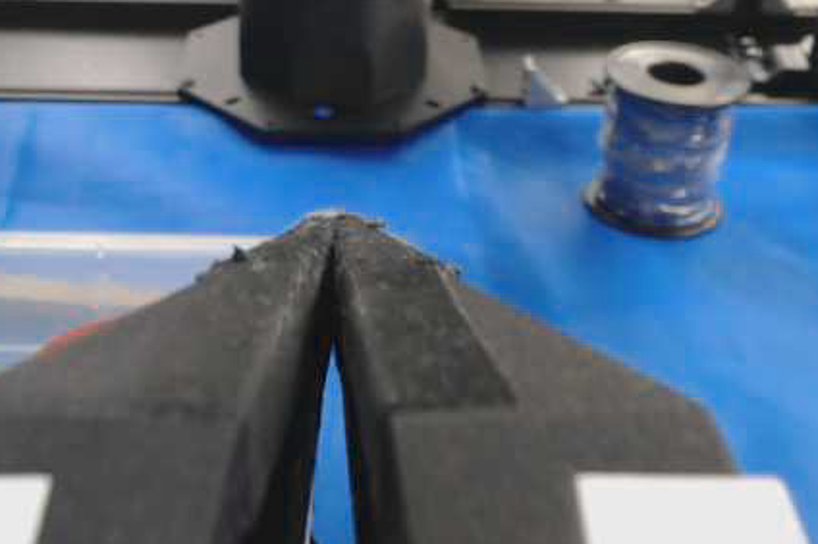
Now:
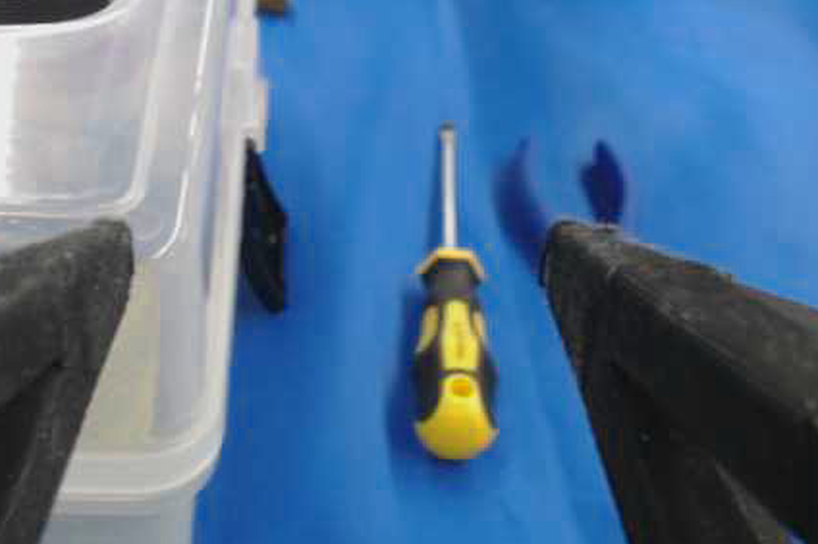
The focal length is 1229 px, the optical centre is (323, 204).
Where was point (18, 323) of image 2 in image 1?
on the gripper
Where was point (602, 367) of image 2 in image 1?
on the gripper
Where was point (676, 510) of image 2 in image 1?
on the gripper
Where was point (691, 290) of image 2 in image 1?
on the gripper
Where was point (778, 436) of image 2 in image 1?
on the gripper
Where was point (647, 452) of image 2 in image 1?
on the gripper
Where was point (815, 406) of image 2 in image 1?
on the gripper
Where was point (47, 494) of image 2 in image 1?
on the gripper
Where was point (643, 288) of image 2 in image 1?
on the gripper
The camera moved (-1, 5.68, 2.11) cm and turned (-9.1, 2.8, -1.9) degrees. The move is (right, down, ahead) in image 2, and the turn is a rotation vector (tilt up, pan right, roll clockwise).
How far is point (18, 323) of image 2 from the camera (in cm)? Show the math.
Match in image 1: it moves with the camera, so can't triangulate
Estimated depth: about 12.6 cm
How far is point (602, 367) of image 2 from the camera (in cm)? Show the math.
Match in image 1: it moves with the camera, so can't triangulate
Estimated depth: about 14.2 cm
